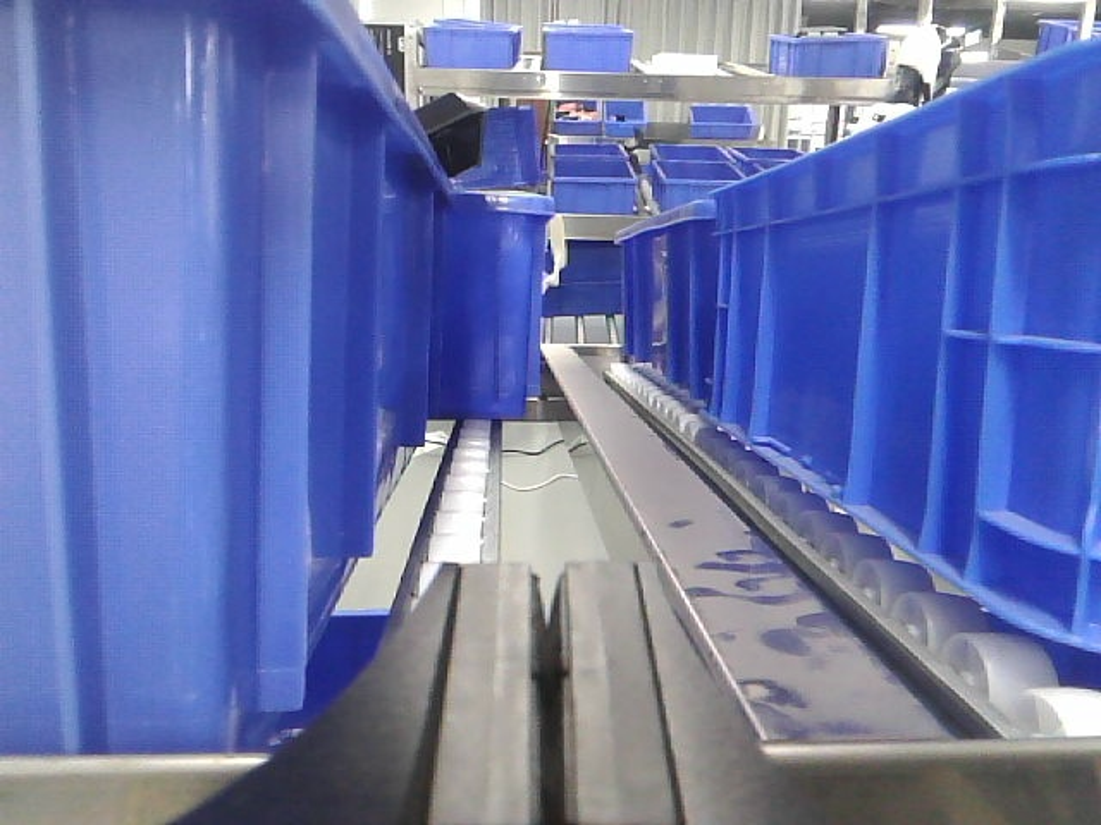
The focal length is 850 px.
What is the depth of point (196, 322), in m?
0.175
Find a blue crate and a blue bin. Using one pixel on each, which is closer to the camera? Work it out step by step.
Blue crate: pixel (209, 265), depth: about 17.4 cm
Blue bin: pixel (491, 241), depth: about 66.6 cm
Compare the depths: 17.4 < 66.6
Answer: blue crate
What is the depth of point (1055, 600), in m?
0.237
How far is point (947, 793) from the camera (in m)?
0.194
